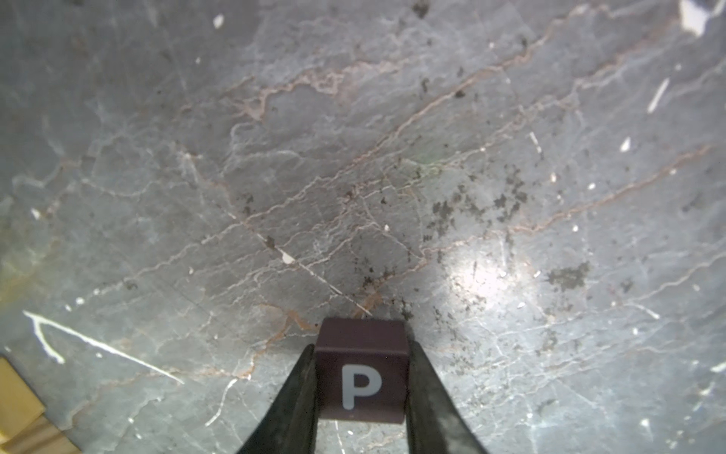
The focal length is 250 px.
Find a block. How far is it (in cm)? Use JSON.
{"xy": [361, 349], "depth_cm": 8.2}
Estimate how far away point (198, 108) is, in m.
0.08
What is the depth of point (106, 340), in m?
0.11
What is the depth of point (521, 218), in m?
0.08
